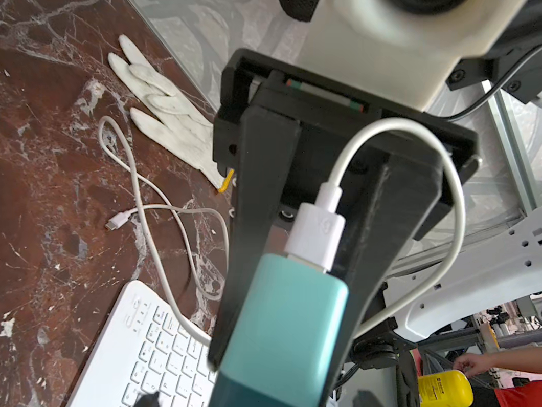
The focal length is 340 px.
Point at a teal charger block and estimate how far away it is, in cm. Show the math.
Position in the image: (275, 368)
Edge pixels: (231, 338), (327, 374)
Apparent span = √((327 − 231)² + (374 − 338)²) = 103 px
Physical span ≈ 2.6 cm
Depth = focal length × physical span / apparent span = 340 × 2.6 / 103 = 8.6 cm
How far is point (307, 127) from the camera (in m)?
0.12
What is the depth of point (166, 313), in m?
0.33
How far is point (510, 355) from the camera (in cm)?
108.8
